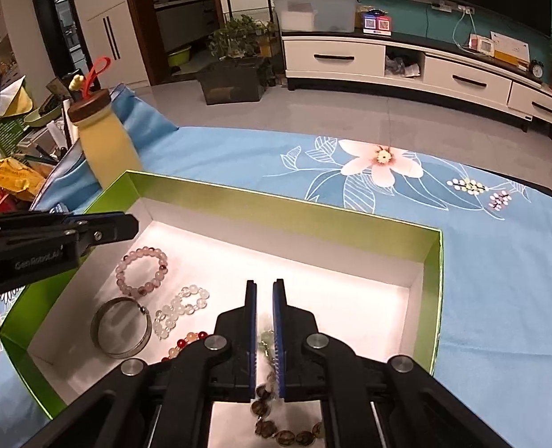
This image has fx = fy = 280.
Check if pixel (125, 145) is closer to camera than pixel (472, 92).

yes

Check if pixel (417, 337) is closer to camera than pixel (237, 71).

yes

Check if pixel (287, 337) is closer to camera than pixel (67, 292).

yes

